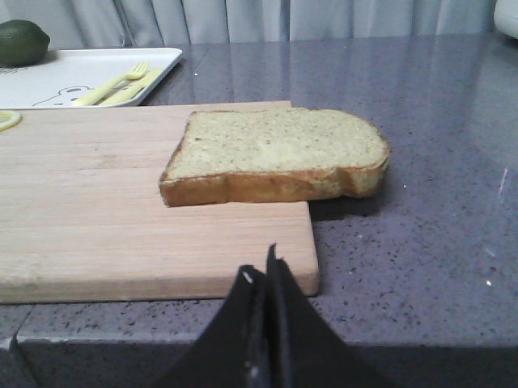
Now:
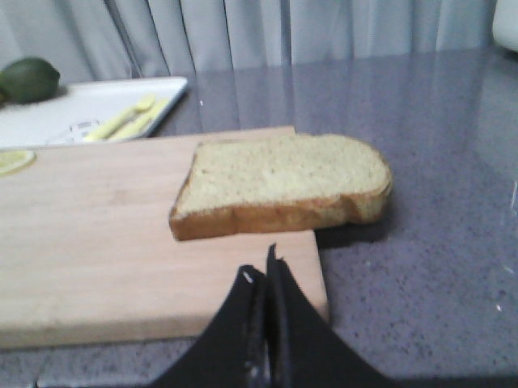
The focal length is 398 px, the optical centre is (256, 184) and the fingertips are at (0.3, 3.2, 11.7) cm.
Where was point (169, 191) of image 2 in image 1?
[160, 157]
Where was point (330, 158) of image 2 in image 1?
[327, 132]
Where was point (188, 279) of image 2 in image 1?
[176, 243]
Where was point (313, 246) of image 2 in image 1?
[306, 216]
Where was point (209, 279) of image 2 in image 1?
[198, 244]
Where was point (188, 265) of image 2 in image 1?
[177, 230]
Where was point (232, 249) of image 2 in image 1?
[224, 216]
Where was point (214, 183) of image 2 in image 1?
[207, 150]
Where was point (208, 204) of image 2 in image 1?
[200, 170]
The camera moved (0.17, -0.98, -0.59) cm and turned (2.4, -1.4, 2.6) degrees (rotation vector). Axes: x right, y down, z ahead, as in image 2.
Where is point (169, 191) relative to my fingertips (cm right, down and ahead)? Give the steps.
Match in image 1: (160, 157)
Lens distortion: small
With the camera's turn undone = (160, 157) rotated by (-2.4, 1.4, -2.6) degrees = (170, 178)
Disparity in y = 178 - 191 = -13 px
Pixels from centre = 178 - 184 = -6 px
Depth = (focal length × move down - pixels from centre × move ahead) / disparity = (398 × (-0.98) - (-6) × (-0.59)) / (-13) = (-390.04 - 3.54) / (-13) = -393.58 / (-13) = 30.3 cm
Right of the camera = (x - centre x) × depth / focal length = (169 - 256) × 30.3 / 398 = -6.6 cm
Down from the camera = (y - centre y) × depth / focal length = (191 - 184) × 30.3 / 398 = 0.5 cm
Offset = (right, down, depth) - fingertips = (-6.6, 0.5, 30.3) - (0.3, 3.2, 11.7) = (-6.9, -2.7, 18.6) cm
Between the fingers? no
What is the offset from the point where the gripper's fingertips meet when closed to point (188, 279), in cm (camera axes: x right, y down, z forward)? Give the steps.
Match in image 1: (176, 243)
Lens distortion: small
With the camera's turn undone = (176, 243) rotated by (-2.4, 1.4, -2.6) degrees = (189, 263)
Disparity in y = 263 - 279 = -16 px
Pixels from centre = 263 - 184 = 79 px
Depth = (focal length × move down - pixels from centre × move ahead) / disparity = (398 × (-0.98) - 79 × (-0.59)) / (-16) = (-390.04 - (-46.61)) / (-16) = -343.43 / (-16) = 21.5 cm
Right of the camera = (x - centre x) × depth / focal length = (188 - 256) × 21.5 / 398 = -3.7 cm
Down from the camera = (y - centre y) × depth / focal length = (279 - 184) × 21.5 / 398 = 5.1 cm
Offset = (right, down, depth) - fingertips = (-3.7, 5.1, 21.5) - (0.3, 3.2, 11.7) = (-4.0, 1.9, 9.8) cm
Between the fingers? no
